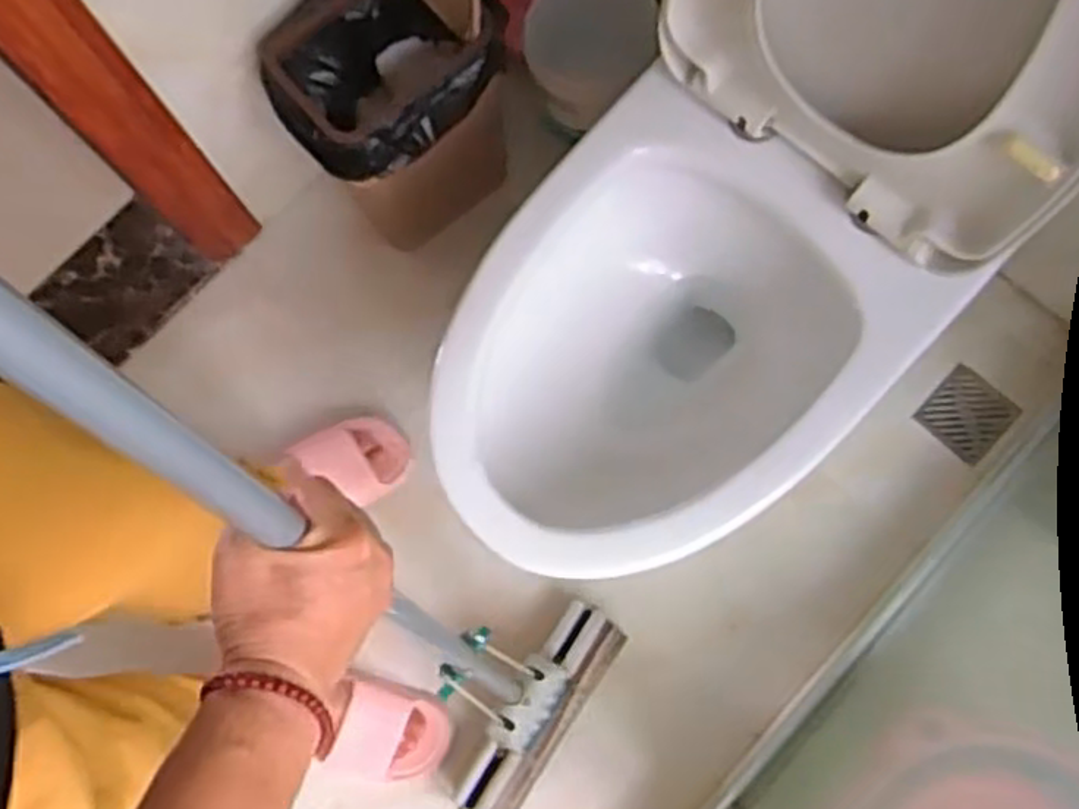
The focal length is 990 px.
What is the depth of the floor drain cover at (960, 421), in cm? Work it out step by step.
Opposite edges: (935, 387), (998, 441)
Real span ≈ 10.6 cm
Apparent span = √((998 − 935)² + (441 − 387)²) = 83 px
Distance = focal length × real span / apparent span = 990 × 10.6 / 83 = 126.4 cm
